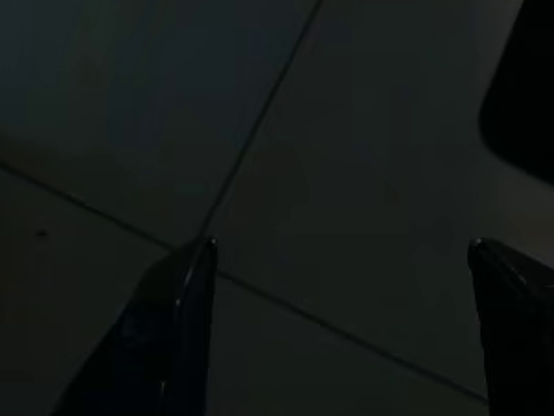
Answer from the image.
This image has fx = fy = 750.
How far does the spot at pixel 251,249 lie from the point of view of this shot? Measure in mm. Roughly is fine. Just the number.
720
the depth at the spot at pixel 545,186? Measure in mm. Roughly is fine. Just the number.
775
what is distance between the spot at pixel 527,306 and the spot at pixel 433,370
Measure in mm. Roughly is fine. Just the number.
651
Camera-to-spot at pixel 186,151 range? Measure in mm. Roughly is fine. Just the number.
736
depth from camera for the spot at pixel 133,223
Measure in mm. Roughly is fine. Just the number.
713
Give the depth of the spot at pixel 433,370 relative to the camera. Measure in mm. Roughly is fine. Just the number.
714
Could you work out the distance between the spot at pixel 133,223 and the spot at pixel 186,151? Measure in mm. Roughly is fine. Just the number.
87
